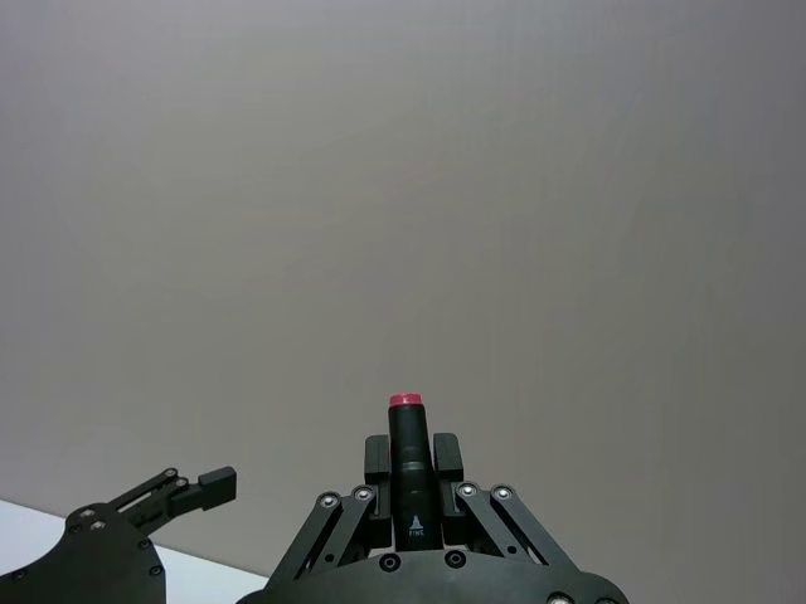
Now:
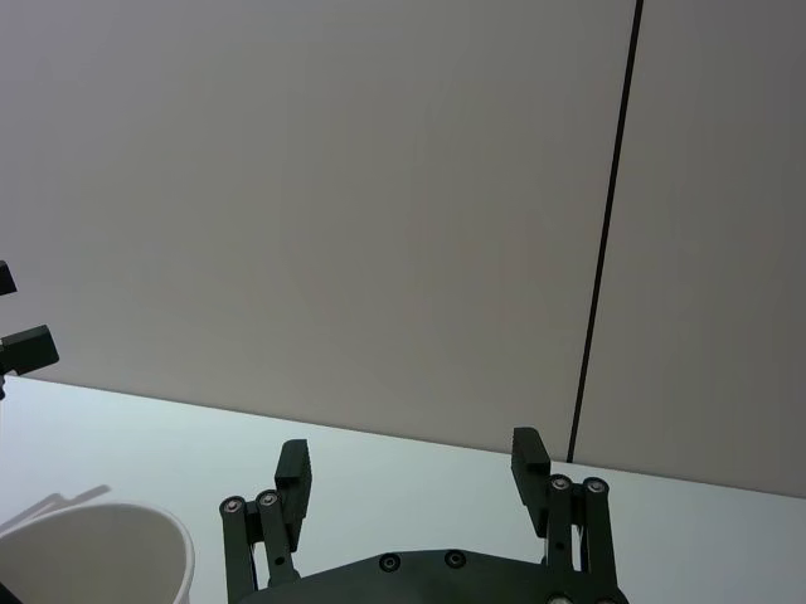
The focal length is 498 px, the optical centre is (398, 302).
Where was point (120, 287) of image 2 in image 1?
[254, 456]
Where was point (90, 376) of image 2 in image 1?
[197, 547]
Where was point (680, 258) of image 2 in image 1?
out of view
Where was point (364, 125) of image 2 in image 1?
[557, 327]
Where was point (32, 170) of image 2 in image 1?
[190, 332]
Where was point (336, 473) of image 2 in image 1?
out of view
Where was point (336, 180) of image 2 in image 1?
[519, 377]
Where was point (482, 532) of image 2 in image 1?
out of view
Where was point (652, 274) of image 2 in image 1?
out of view
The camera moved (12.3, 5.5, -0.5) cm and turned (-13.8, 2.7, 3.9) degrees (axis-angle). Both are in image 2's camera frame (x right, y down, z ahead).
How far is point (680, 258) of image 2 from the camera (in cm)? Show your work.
Match in image 1: out of view, so can't triangulate
Estimated depth ≈ 34.0 cm
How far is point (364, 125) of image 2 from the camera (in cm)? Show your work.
Match in image 1: (557, 327)
Lens distortion: small
With the camera's turn undone = (557, 327) rotated by (13.8, -2.7, -3.9) degrees = (531, 196)
Parallax in x = 531 - 364 = 167 px
Pixels from centre = 531 - 398 = 133 px
Depth = (focal length × move right - pixels from centre × move ahead) / parallax = (498 × 12.3 - 133 × (-0.5)) / 167 = (6125.4 - (-66.5)) / 167 = 6191.9 / 167 = 37.1 cm
